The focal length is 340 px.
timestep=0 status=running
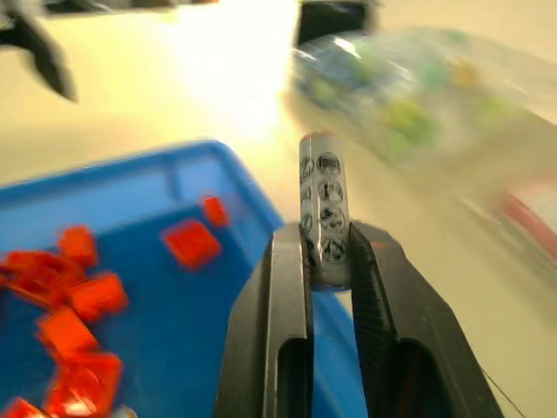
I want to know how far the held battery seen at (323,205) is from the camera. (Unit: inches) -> About 3.8 inches.
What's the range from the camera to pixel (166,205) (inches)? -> About 11.0 inches.
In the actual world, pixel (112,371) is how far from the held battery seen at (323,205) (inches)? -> About 6.6 inches.
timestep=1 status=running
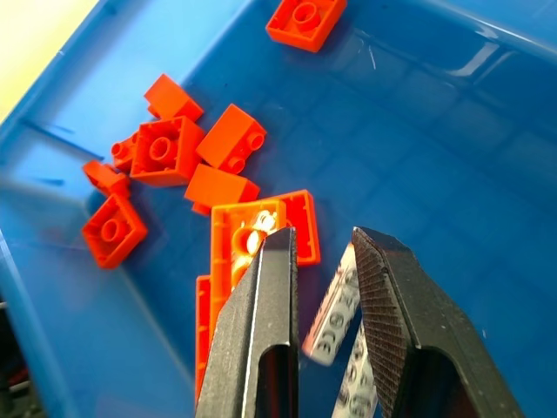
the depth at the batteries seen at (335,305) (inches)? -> About 5.2 inches.
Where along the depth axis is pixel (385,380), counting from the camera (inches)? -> About 2.8 inches.
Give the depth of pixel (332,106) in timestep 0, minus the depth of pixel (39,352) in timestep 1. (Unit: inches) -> 10.9 inches.
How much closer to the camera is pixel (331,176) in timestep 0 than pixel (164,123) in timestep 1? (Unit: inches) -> 3.1 inches.
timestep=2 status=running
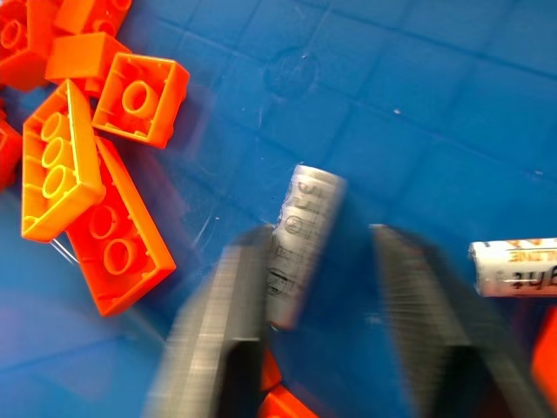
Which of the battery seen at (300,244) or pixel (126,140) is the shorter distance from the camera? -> The battery seen at (300,244).
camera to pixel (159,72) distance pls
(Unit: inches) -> About 5.4 inches.
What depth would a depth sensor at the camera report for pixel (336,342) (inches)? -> About 4.1 inches.
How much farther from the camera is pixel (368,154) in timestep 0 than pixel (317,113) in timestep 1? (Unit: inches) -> 7.7 inches.
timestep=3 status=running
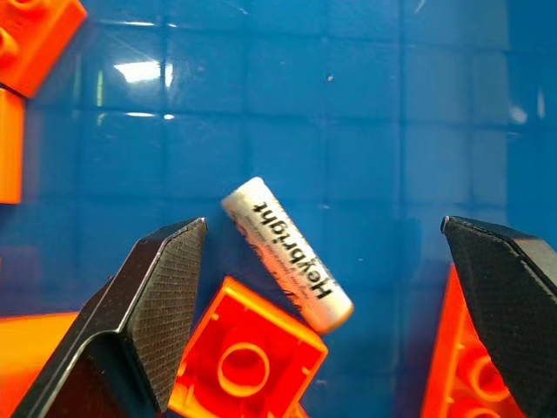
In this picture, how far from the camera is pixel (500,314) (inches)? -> About 2.9 inches.
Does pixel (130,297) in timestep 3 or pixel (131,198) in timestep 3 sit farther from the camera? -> Pixel (131,198) in timestep 3.
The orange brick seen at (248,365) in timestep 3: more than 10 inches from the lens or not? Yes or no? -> No.
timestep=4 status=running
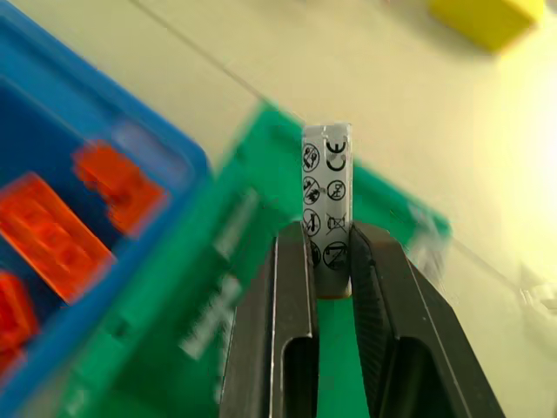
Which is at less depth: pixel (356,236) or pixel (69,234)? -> Pixel (356,236).
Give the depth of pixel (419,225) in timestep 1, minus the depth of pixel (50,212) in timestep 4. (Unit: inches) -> -1.5 inches.
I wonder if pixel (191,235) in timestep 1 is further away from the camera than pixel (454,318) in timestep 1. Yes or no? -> Yes.
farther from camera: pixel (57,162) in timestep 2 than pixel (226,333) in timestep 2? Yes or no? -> Yes.
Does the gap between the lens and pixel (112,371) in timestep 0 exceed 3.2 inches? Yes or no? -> Yes.
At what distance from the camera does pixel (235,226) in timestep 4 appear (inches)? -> About 8.2 inches.
